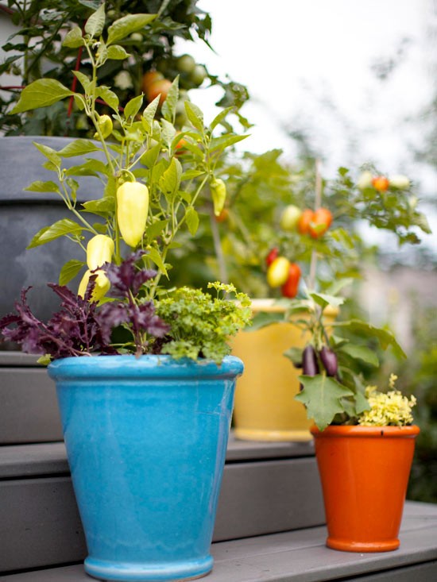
The turquoise glazed flower pot at <145, 459> — how long is it in feet? Round it. Answer in JSON. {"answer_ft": 1}
Please tell me how long the yellow ceramic pot at <270, 382> is. [feet] Round it. Answer in JSON. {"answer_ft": 1}
Which is closer to where the photo was taken from, the turquoise glazed flower pot at <145, 459> or the red pepper at <291, 281>? Answer in JSON. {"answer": "turquoise glazed flower pot"}
Which is closer: the yellow pepper at <132, 211>, the yellow ceramic pot at <270, 382>? Answer in JSON. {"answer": "yellow pepper"}
